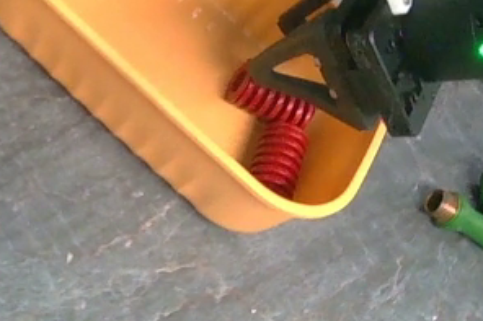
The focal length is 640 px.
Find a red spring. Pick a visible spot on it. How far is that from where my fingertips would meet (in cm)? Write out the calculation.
Where the fingertips would meet: at (225, 308), depth ≈ 9.5 cm
Red spring: at (273, 106), depth ≈ 40.4 cm
Ahead = object depth - fingertip depth = 40.4 - 9.5 = 30.9 cm
Right of the fingertips ≈ 3.3 cm
Down from the fingertips ≈ -2.0 cm
Total distance = √(ahead² + right² + down²) = √(30.9² + 3.3² + (-2.0)²) = 31.1 cm
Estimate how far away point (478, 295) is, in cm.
44.8
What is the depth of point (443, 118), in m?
0.54
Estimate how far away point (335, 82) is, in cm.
33.5
